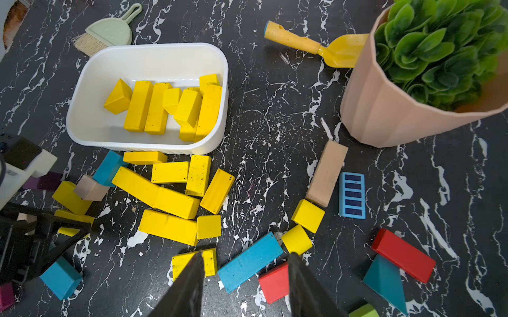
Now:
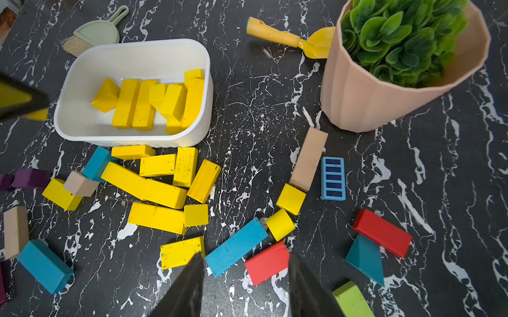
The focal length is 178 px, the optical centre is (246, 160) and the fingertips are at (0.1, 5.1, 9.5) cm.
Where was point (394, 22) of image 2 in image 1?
[435, 38]
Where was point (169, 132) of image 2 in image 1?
[183, 139]
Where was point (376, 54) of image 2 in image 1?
[411, 71]
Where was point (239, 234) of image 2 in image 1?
[253, 249]
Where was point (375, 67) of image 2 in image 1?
[410, 85]
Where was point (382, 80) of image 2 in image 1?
[416, 99]
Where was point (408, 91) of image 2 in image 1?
[447, 115]
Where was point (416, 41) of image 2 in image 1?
[457, 60]
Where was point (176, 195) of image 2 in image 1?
[189, 205]
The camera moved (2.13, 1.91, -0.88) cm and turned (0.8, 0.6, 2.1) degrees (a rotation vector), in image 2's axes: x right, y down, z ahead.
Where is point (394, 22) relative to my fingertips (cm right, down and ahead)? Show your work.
Match in image 1: (435, 38)
Lens distortion: small
Without the rotation = (435, 38) rotated by (-0.8, -0.6, -2.1) degrees = (425, 36)
Disparity in x = 425 - 394 = 31 px
Pixels from centre = 425 - 246 = 179 px
Depth = (focal length × move right - pixels from centre × move ahead) / disparity = (178 × 2.13 - 179 × (-0.88)) / 31 = (379.14 - (-157.52)) / 31 = 536.66 / 31 = 17.3 cm
Right of the camera ≈ 14.4 cm
Down from the camera ≈ -12.6 cm
From the fingertips = (right, down, depth) - fingertips = (14.4, -12.6, 17.3) - (0.1, 5.1, 9.5) = (14.3, -17.7, 7.8) cm
If I closed now, would that point be between the fingertips? no
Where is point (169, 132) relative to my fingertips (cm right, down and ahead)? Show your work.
Match in image 1: (183, 139)
Lens distortion: small, but non-square pixels can throw off triangulation
Depth by eye ≈ 30.6 cm
Right of the camera ≈ -13.2 cm
Down from the camera ≈ -4.5 cm
From the fingertips = (right, down, depth) - fingertips = (-13.2, -4.5, 30.6) - (0.1, 5.1, 9.5) = (-13.3, -9.6, 21.1) cm
If I closed now, would that point be between the fingertips? no
